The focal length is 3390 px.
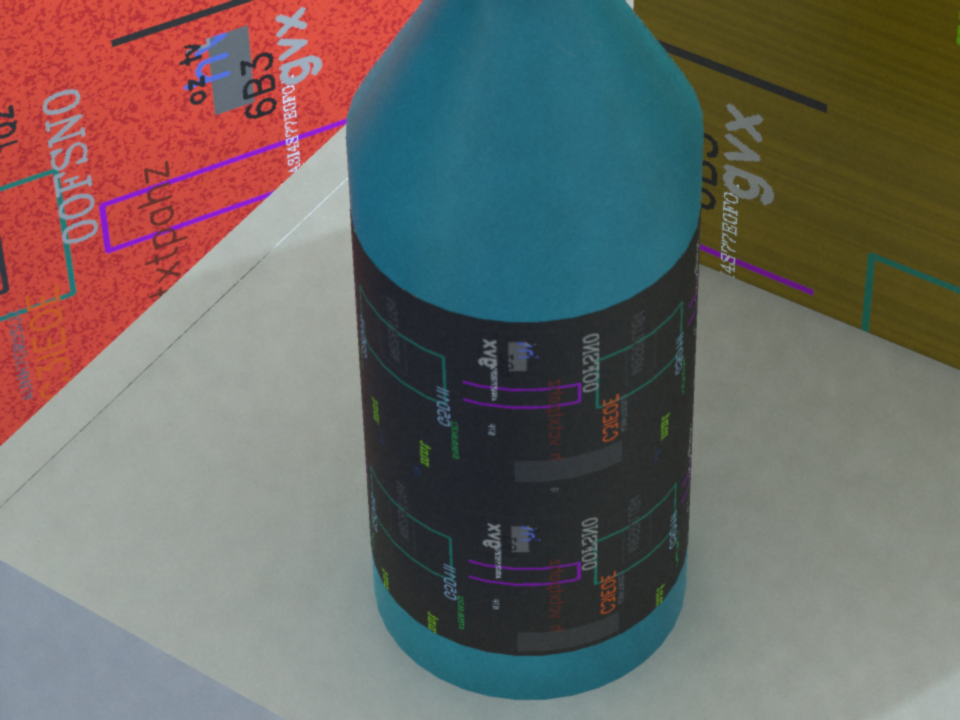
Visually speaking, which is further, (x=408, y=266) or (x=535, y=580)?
(x=535, y=580)

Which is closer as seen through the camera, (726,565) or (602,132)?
(602,132)

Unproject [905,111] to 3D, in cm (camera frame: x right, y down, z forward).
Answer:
(9.4, -5.5, 74.5)

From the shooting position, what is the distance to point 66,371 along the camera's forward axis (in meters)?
1.447

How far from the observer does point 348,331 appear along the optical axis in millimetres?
802

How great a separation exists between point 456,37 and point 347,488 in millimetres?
172

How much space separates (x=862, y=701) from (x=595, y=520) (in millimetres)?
79

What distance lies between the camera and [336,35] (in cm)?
139.1

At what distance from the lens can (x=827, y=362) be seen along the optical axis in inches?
31.19

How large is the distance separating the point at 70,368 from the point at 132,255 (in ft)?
0.203

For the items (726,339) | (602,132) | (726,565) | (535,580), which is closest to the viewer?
(602,132)

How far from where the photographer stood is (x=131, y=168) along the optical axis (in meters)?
1.387

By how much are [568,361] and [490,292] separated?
24 mm

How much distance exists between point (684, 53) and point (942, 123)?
0.213 feet

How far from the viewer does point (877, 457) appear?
77.1 cm

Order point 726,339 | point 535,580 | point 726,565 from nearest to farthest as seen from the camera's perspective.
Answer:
point 535,580, point 726,565, point 726,339

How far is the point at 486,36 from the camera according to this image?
0.618m

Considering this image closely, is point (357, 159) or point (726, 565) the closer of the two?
point (357, 159)

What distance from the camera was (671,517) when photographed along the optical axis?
0.707 metres

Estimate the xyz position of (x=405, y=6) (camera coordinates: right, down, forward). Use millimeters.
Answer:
(-31, -146, 1399)

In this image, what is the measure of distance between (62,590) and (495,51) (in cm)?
19.3

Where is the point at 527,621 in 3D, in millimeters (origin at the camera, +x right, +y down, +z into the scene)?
(10, 54, 705)

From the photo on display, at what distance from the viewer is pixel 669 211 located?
0.639m
